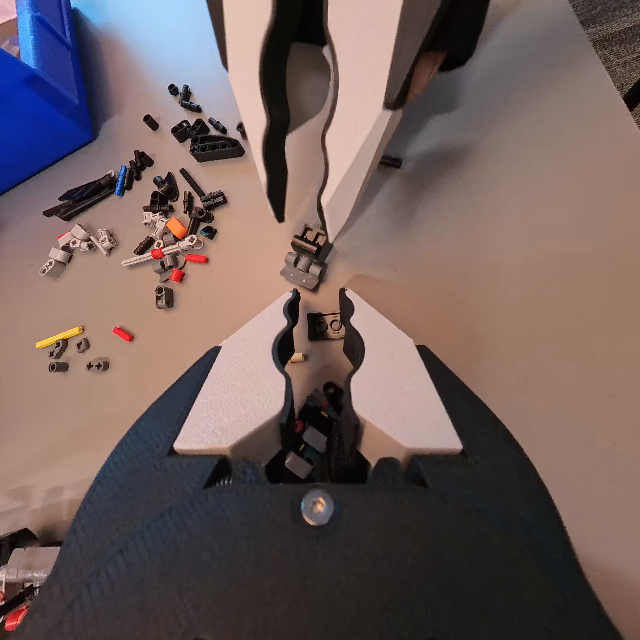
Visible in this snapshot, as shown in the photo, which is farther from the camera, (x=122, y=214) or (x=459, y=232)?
(x=122, y=214)

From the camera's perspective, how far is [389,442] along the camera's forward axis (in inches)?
2.53

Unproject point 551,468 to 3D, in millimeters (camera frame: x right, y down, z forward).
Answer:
(104, 66, 120)

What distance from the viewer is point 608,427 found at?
4.65 inches

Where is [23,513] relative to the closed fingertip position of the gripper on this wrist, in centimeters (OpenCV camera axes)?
(-19.8, 14.4, 2.8)

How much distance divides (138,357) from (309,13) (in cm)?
20.4

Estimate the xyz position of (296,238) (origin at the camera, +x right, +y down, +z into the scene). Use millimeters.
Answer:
(-13, -45, 148)

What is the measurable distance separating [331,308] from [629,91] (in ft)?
2.350

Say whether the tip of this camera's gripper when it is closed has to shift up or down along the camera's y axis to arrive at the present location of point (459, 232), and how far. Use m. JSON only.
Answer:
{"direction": "up", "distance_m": 0.033}

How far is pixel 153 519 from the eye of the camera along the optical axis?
0.047 m

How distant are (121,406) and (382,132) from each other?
0.214 m

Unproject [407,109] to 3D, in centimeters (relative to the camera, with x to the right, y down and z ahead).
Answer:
(5.5, -13.2, 16.8)

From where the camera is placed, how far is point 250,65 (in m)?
0.108

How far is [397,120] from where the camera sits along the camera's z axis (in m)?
0.101

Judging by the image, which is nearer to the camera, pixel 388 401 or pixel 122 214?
pixel 388 401

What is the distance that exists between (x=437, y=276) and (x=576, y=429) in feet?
0.304

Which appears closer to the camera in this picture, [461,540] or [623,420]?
[461,540]

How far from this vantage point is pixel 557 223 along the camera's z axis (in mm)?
137

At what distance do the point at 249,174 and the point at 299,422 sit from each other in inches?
6.53

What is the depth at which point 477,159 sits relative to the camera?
0.500ft

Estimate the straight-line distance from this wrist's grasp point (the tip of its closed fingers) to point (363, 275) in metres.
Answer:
0.028

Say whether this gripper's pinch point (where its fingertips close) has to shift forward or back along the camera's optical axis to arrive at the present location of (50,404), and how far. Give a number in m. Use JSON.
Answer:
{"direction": "forward", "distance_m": 0.039}

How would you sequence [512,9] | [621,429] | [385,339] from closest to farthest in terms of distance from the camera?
[385,339], [621,429], [512,9]

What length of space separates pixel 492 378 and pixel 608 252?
82 millimetres

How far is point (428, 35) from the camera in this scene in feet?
0.252

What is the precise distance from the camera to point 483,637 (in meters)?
0.036

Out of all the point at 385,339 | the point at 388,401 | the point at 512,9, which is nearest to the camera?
the point at 388,401
